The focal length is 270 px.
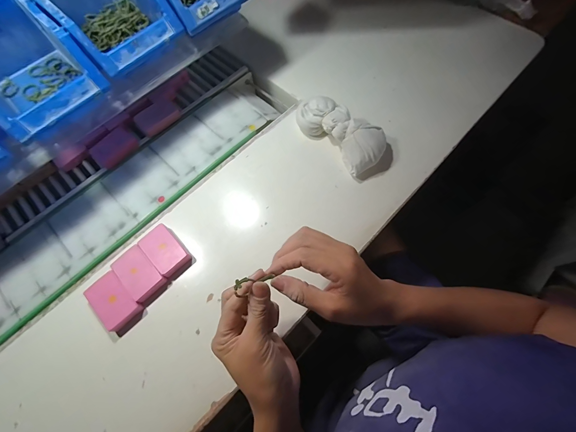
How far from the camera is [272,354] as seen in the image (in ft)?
0.821

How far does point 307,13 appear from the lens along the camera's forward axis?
58.7 cm

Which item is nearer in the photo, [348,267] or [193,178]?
[348,267]

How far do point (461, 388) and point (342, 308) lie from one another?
0.114 m

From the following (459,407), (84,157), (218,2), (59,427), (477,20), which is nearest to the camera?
(459,407)

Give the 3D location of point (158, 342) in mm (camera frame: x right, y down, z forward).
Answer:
(-168, 165, 355)

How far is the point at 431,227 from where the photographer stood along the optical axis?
1.006 m

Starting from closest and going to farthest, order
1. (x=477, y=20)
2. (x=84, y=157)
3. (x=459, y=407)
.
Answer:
(x=459, y=407), (x=84, y=157), (x=477, y=20)

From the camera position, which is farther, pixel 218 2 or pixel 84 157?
pixel 84 157

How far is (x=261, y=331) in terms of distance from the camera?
25.1cm

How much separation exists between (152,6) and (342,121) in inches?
12.47

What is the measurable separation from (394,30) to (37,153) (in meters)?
0.676

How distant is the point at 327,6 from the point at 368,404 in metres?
0.725

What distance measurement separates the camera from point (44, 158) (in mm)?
349

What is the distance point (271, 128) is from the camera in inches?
19.24

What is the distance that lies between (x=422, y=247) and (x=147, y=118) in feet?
3.165

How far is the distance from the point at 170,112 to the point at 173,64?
0.100 metres

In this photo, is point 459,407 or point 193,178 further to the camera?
point 193,178

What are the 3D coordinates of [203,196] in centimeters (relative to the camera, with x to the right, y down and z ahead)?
(-13.5, -3.2, 43.6)

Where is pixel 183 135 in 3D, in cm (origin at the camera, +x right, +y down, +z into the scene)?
(-18.2, -14.0, 47.5)

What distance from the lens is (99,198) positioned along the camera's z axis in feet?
1.417

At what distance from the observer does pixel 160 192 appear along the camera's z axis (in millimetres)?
432

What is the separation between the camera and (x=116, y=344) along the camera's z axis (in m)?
0.355
